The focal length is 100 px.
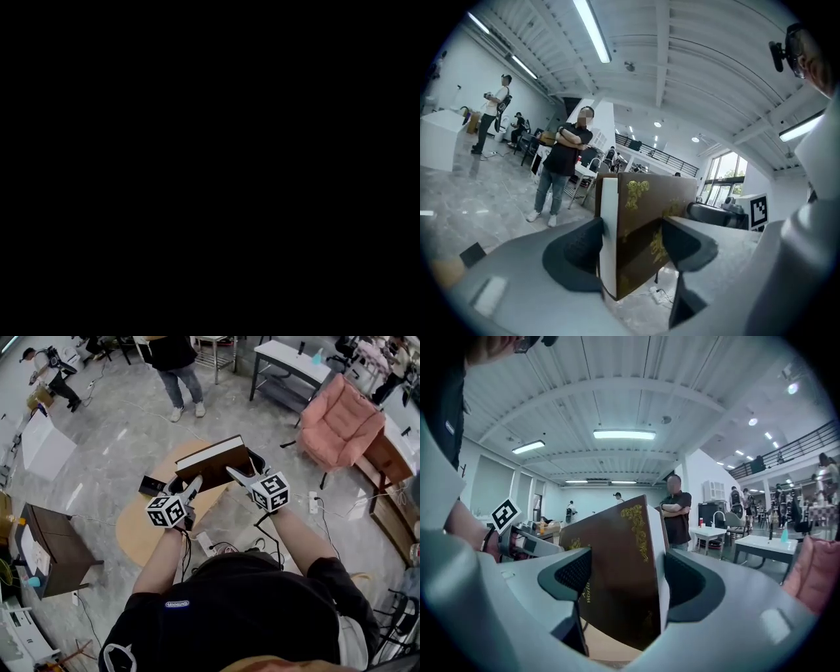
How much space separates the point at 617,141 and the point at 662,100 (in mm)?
6991

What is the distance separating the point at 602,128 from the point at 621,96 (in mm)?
2126

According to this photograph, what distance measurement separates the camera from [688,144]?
7.18 m

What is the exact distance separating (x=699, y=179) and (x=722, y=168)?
189.2 cm

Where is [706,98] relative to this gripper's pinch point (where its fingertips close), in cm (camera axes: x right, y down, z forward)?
(133.6, -134.2, 116.5)

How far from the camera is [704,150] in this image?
6518 mm

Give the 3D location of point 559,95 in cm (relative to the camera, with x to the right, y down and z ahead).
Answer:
(-287.0, -298.6, 282.1)

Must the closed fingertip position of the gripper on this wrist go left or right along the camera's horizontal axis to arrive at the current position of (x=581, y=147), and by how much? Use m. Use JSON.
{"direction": "left", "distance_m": 0.606}

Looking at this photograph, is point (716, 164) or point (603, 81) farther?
point (716, 164)

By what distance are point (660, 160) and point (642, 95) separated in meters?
6.08

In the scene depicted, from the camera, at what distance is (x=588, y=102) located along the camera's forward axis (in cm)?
271.5

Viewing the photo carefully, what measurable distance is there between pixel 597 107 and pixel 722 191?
6419mm

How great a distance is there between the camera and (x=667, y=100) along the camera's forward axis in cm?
182.2

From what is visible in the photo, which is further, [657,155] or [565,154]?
[657,155]

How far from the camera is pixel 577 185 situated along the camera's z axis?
168.3 centimetres

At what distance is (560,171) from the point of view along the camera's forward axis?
3.363ft

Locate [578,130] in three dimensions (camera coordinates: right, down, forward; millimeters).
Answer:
(-650, -499, 1083)

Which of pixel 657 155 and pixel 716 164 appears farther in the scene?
pixel 657 155

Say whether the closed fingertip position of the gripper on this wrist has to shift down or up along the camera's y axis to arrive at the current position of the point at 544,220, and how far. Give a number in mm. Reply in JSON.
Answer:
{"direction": "down", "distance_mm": 680}

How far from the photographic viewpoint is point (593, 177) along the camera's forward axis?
2.05m

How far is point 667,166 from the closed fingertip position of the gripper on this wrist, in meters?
7.86

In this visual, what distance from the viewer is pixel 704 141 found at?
6065 mm

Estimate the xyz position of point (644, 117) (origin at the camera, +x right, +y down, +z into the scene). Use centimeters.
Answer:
(104.4, -435.4, 740.8)

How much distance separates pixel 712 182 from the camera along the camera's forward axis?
16.409 ft

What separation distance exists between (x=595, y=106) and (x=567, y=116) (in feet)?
8.37

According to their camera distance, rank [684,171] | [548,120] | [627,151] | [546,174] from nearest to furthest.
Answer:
1. [546,174]
2. [548,120]
3. [684,171]
4. [627,151]

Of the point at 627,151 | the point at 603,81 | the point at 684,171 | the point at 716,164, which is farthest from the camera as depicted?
the point at 627,151
